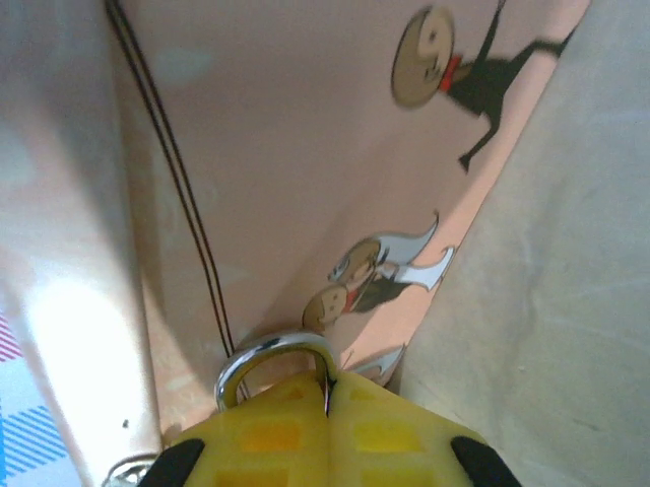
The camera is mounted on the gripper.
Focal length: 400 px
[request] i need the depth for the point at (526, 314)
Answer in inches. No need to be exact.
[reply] 3 in
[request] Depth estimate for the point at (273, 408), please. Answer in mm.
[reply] 74 mm
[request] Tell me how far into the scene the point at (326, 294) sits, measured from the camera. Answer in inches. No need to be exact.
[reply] 3 in
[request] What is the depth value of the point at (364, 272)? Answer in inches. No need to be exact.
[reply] 3 in
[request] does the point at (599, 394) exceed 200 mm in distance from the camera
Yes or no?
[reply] no
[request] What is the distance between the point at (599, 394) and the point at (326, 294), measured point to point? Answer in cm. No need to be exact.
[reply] 5 cm
